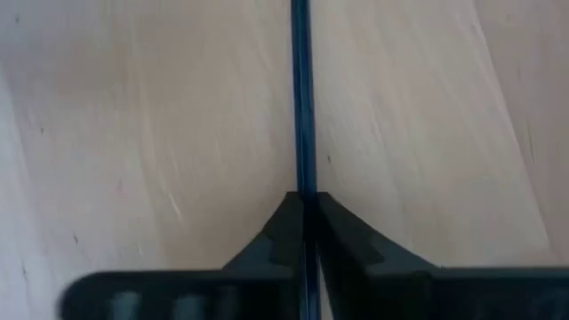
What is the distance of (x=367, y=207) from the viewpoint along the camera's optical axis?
0.086 meters

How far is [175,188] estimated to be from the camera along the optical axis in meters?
0.089

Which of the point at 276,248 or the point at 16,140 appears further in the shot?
the point at 16,140

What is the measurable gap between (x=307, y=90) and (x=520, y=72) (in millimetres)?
61

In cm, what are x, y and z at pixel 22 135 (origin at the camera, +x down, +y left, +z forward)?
(-0.8, 8.4, 9.1)

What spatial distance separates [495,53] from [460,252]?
5.9cm

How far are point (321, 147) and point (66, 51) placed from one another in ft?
0.279

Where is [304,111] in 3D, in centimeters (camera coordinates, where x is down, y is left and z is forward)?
(-1.4, -0.6, 8.6)

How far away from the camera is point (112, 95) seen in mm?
89

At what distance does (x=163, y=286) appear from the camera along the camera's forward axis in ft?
0.112

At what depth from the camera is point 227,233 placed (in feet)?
0.290

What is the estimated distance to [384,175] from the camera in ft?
0.279

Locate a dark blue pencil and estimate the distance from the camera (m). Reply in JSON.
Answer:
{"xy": [302, 99], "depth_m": 0.086}

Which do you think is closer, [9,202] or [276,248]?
[276,248]

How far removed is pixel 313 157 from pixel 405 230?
0.035 metres

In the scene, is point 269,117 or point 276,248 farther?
point 269,117

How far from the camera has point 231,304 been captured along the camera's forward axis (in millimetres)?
35

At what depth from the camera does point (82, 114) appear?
0.090 metres
